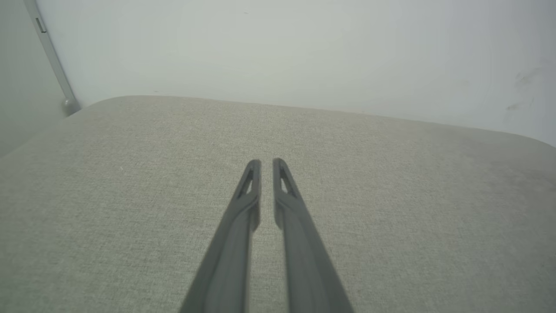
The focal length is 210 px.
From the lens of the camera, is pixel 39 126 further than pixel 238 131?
Yes

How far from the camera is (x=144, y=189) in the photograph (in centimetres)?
22.8

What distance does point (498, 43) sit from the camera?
1.779 feet

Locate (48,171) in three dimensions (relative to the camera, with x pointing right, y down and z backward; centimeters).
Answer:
(-27.3, 2.7, -24.2)

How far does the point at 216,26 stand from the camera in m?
0.547

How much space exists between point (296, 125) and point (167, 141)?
0.692ft

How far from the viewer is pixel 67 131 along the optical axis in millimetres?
317

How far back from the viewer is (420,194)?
259 millimetres

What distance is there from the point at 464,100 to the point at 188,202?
31.96 inches

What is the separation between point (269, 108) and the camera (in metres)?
0.453

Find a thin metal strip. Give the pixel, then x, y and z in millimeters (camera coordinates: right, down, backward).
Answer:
[52, 64], at (-666, -249, -595)

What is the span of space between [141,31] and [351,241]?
691 millimetres

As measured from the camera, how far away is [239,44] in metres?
0.570

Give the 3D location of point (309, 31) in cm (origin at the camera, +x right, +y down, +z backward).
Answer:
(8.4, -30.3, -54.6)

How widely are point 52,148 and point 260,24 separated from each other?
490mm

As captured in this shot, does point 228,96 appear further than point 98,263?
Yes

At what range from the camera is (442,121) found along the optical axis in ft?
2.211

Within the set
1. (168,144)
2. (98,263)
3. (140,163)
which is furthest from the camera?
(168,144)
